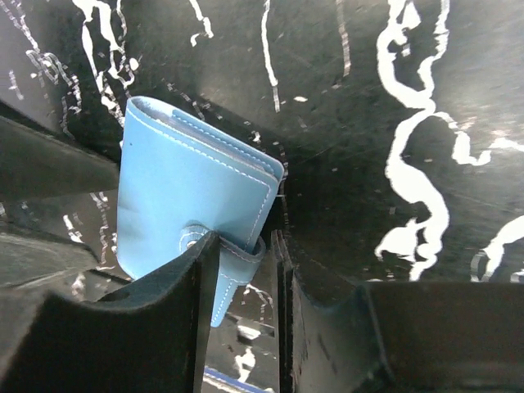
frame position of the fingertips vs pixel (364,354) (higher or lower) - higher
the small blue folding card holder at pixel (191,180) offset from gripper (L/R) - 2.2 centimeters left
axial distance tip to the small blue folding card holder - 1.2 centimeters
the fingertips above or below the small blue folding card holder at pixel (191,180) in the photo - below
